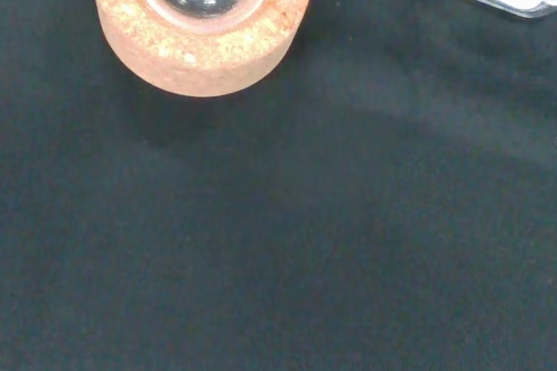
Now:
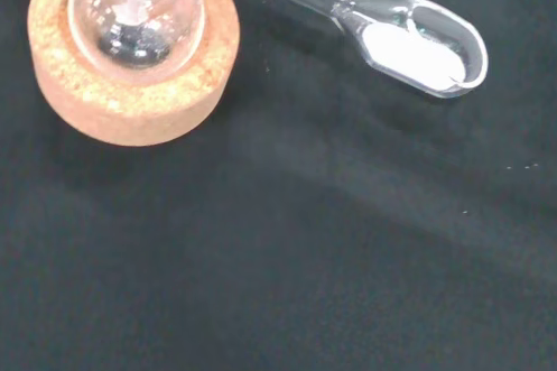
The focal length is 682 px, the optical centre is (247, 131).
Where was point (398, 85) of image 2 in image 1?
[478, 7]
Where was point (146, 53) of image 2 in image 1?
[215, 0]
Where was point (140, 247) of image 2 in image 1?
[227, 199]
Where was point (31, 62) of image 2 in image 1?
[97, 17]
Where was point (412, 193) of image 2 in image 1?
[501, 122]
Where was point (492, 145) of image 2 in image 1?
out of view
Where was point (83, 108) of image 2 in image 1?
[159, 63]
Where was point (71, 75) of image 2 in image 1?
[144, 31]
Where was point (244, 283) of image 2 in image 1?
[335, 228]
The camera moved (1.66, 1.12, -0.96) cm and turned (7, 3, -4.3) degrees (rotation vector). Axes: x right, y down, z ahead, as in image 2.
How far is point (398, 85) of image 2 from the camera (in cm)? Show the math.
Match in image 1: (478, 7)
Lens distortion: small
Corrected for the turn = (478, 7) rotated by (-7, -3, 4.3) degrees = (441, 109)
Disparity in x = 441 − 398 = 43 px
Pixels from centre = 441 − 247 = 194 px
Depth = (focal length × move right − pixels from centre × move ahead) / disparity = (682 × 1.66 − 194 × (-0.96)) / 43 = (1132.12 − (-186.24)) / 43 = 1318.36 / 43 = 30.7 cm
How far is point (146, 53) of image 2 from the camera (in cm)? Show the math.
Match in image 1: (215, 0)
Lens distortion: small
Corrected for the turn = (215, 0) rotated by (-7, -3, 4.3) degrees = (187, 81)
Disparity in x = 187 − 146 = 41 px
Pixels from centre = 187 − 247 = -60 px
Depth = (focal length × move right − pixels from centre × move ahead) / disparity = (682 × 1.66 − (-60) × (-0.96)) / 41 = (1132.12 − 57.6) / 41 = 1074.52 / 41 = 26.2 cm
